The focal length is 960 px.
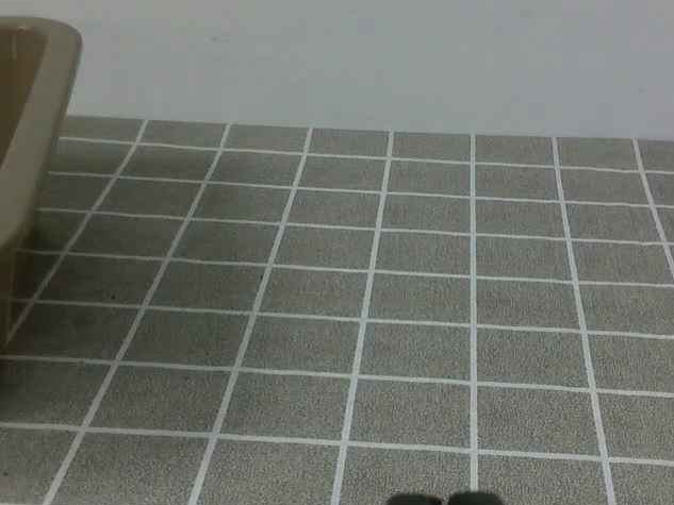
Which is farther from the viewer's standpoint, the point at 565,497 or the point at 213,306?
the point at 213,306

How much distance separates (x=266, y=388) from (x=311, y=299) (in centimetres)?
6.5

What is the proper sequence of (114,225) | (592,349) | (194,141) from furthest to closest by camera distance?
1. (194,141)
2. (114,225)
3. (592,349)

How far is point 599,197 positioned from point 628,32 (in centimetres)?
10.1

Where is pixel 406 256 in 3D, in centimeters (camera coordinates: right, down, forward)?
(3.4, 0.2, 46.8)

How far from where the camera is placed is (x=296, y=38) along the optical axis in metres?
0.568

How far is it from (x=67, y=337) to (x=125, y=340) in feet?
0.079

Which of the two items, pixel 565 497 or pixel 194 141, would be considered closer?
pixel 565 497

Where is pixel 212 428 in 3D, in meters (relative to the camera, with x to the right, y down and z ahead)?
(-0.047, 0.067, 0.365)

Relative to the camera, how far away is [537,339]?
41.0 cm

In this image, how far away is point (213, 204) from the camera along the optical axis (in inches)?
20.22

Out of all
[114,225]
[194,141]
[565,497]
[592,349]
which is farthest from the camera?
[194,141]

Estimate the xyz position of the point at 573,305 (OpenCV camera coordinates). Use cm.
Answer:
(10.7, 2.4, 43.2)

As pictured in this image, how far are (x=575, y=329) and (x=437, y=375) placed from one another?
0.070 metres

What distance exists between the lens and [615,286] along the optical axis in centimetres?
44.3

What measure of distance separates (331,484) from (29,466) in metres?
0.108

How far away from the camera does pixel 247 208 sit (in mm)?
511

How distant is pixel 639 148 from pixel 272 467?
1.085ft

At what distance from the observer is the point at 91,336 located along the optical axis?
416 mm

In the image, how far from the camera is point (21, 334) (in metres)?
0.419

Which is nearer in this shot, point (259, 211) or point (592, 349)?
point (592, 349)

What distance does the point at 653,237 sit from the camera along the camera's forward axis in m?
0.481

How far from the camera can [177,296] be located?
44.3 cm
